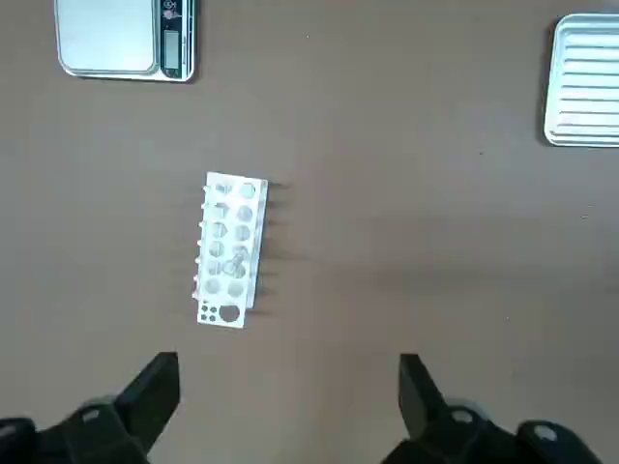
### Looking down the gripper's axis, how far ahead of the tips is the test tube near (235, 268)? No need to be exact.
0.38 m

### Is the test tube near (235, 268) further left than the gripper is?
yes

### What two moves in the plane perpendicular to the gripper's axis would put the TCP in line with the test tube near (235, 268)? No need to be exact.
0.11 m left / 0.04 m down

